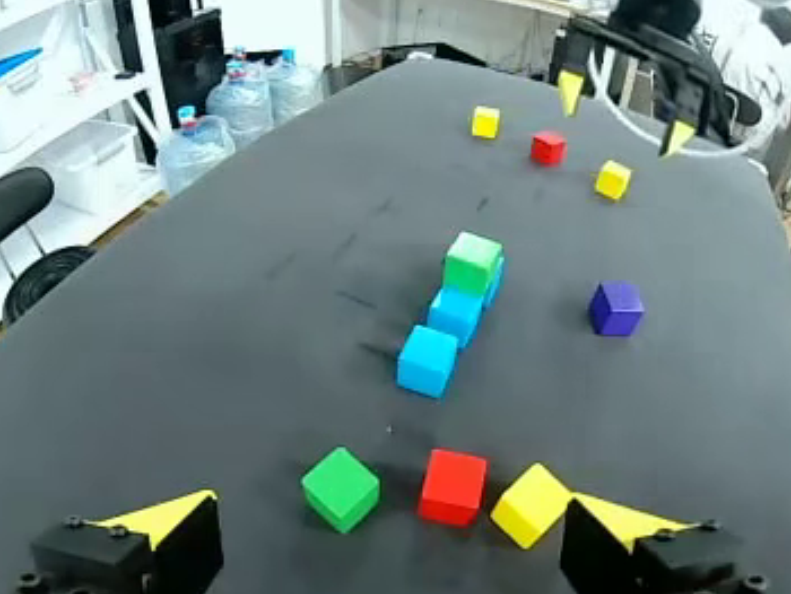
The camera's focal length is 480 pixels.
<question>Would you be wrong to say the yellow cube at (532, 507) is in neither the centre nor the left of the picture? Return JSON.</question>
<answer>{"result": "no"}</answer>
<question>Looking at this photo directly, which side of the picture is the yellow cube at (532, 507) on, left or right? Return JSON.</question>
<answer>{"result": "right"}</answer>
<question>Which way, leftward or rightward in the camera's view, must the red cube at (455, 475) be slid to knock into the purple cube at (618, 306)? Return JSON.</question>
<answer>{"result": "rightward"}</answer>
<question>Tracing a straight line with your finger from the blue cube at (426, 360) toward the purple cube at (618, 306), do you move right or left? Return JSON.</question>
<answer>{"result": "right"}</answer>
